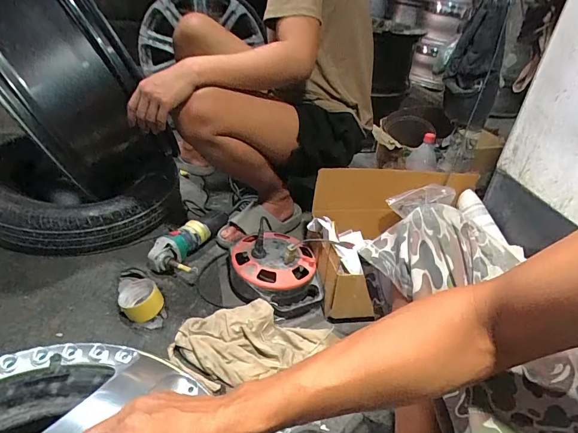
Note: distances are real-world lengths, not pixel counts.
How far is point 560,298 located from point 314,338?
0.610 m

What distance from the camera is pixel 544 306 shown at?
277 millimetres

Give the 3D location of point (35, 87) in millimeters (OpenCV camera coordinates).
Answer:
(-575, -293, 867)

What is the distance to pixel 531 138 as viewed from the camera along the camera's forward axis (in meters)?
0.834

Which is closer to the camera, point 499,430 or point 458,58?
point 499,430

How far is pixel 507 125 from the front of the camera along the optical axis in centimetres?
188.4

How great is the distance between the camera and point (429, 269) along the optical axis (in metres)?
0.485

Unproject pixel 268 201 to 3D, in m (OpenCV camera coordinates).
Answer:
(-0.056, -0.041, 1.064)

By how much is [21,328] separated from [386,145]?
121.3cm

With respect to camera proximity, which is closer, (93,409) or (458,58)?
(93,409)

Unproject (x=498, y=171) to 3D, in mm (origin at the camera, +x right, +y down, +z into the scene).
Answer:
(509, -110, 929)

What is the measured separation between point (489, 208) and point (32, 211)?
1.113m

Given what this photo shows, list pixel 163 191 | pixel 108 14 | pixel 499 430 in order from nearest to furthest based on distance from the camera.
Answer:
pixel 499 430 < pixel 163 191 < pixel 108 14

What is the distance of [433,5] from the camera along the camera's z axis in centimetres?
176.2

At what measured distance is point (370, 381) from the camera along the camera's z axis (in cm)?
32.3

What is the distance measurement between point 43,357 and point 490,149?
1.347 m

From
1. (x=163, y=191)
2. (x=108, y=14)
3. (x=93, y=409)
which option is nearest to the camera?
(x=93, y=409)

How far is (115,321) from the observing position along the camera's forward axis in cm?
81.8

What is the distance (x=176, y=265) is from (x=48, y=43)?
54.2 cm

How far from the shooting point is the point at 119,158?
3.606 ft

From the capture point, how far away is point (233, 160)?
854 millimetres

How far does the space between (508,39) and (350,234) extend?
0.580 m
